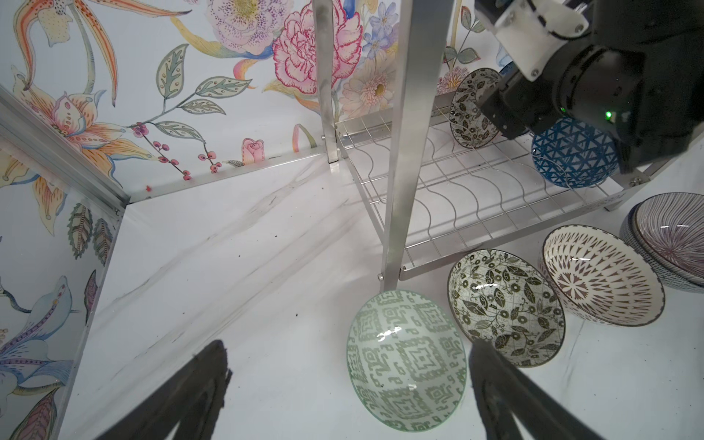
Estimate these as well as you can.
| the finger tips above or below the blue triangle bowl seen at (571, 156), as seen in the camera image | Below. |
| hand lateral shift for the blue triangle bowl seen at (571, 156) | Right by 33.1 cm. |
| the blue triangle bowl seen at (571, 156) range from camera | 36.2 cm. |
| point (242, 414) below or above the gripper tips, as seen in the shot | Below. |
